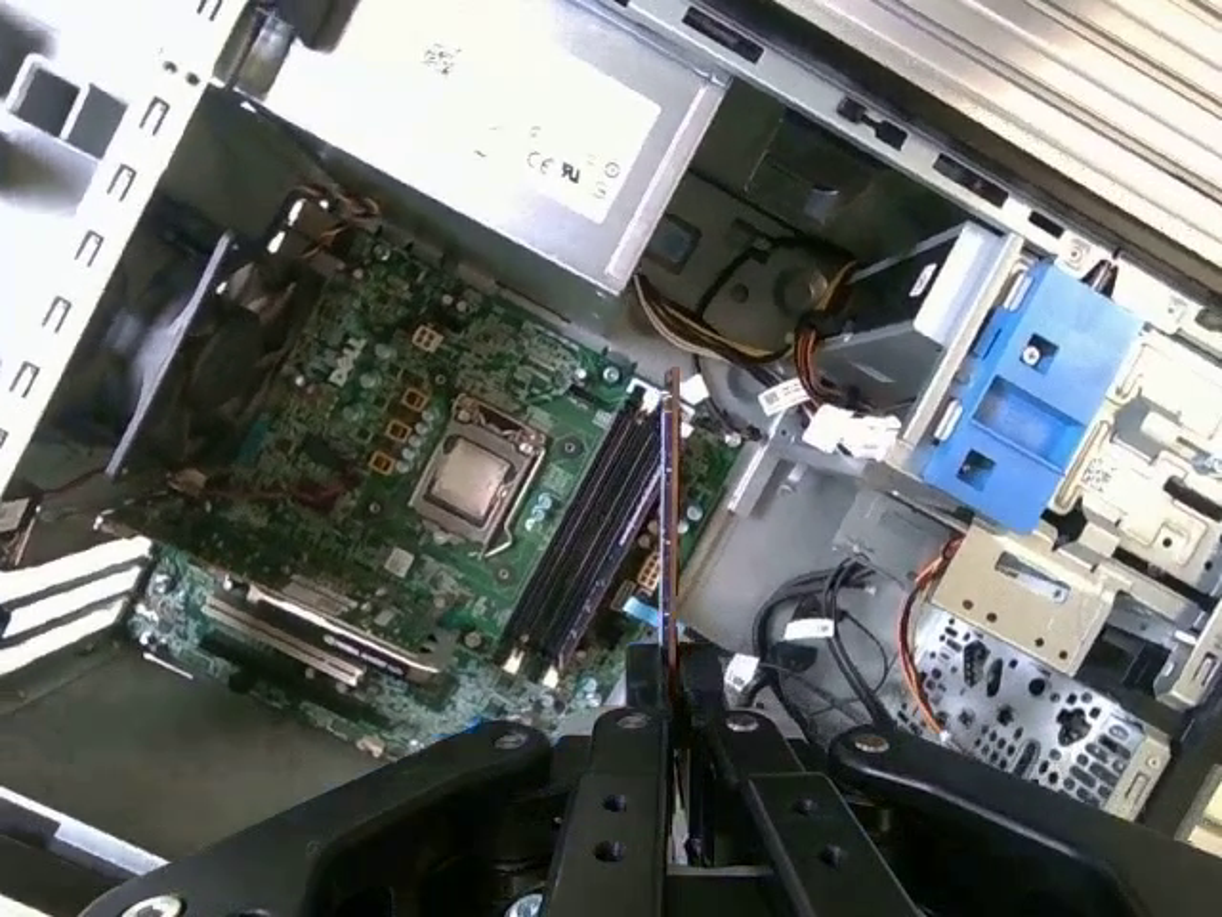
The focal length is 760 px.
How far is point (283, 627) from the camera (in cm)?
38.1
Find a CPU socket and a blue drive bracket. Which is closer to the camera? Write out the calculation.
CPU socket: pixel (485, 459), depth ≈ 38.8 cm
Blue drive bracket: pixel (1041, 367), depth ≈ 24.9 cm
Compare the depths: 24.9 < 38.8
Closer to the camera: blue drive bracket
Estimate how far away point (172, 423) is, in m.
0.270
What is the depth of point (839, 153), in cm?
24.7
